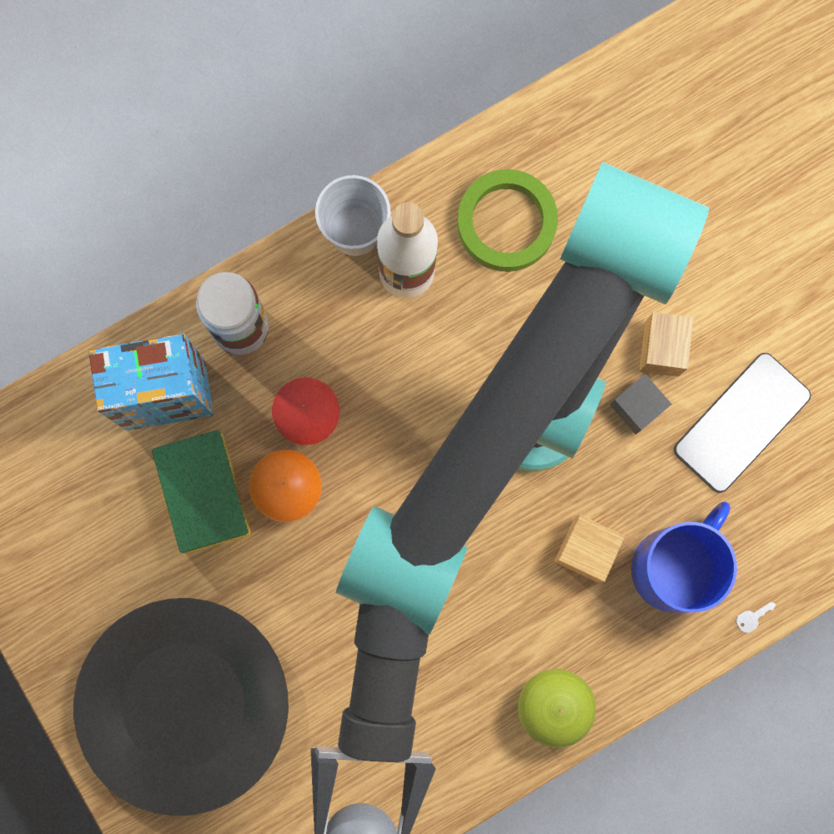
Prompt: What is the distance between the camera and pixel (245, 757), in m? Number only.
Response: 1.64

Prompt: Guess how far the block @ (590, 549) is from the lens. Measure in m. Number only.
Response: 1.63

Prompt: Distance of the mug @ (686, 565) from the lens, in m? Number only.
Response: 1.67

